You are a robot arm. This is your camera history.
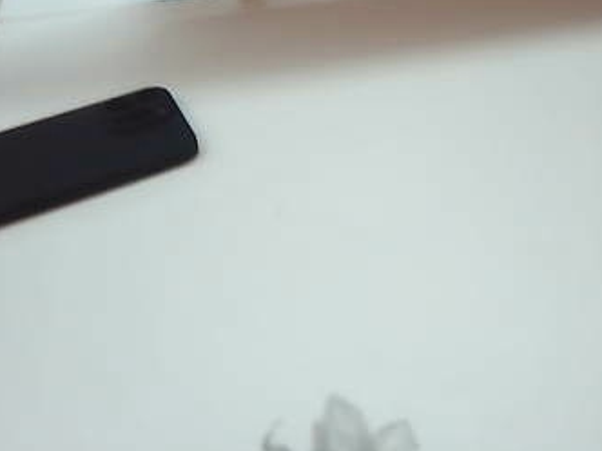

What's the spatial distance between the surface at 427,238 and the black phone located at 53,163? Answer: 23.1cm.
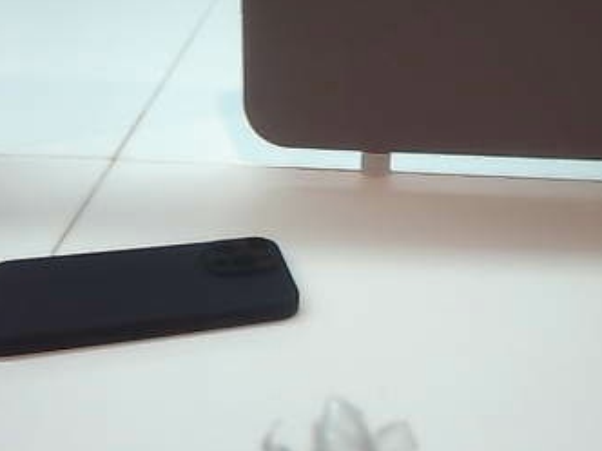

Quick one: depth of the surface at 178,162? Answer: 64.7cm.
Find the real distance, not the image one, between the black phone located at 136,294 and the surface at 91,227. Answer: 11.1cm.
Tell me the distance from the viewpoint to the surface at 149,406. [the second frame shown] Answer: 39.2cm.
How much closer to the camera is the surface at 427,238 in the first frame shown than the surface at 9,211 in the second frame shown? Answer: 11.8cm.
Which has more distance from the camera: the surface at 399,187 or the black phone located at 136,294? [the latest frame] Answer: The surface at 399,187.
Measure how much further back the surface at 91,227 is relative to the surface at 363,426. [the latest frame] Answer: 16.9cm.
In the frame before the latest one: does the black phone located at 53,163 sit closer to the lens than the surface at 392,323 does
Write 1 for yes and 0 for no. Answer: 0
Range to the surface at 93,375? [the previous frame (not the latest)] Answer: 41.3cm.
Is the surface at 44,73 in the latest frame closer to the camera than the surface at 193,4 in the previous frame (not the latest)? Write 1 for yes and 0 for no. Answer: 0
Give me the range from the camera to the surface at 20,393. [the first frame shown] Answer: 41.0cm.
